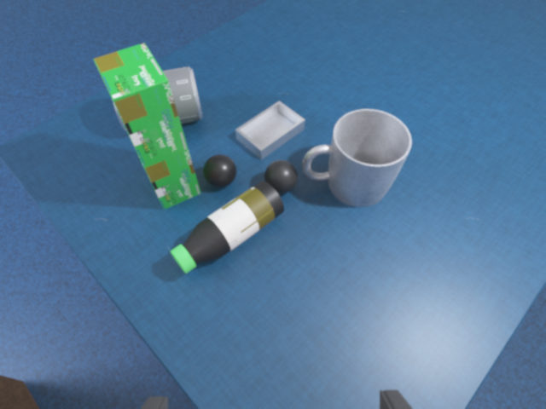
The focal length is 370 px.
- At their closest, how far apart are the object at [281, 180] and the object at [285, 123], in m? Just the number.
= 0.032
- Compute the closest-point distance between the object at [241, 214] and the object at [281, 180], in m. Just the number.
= 0.009
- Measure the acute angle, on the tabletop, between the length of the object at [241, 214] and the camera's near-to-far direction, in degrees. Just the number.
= 50
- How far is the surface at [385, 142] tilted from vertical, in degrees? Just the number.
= 3
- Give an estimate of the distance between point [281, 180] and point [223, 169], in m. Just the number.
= 0.073
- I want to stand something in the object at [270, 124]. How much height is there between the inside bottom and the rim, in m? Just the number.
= 0.015
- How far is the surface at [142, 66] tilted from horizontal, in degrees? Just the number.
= 0
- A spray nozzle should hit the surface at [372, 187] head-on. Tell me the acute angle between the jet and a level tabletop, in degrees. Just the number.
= 3
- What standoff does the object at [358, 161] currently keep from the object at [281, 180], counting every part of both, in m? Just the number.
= 0.010
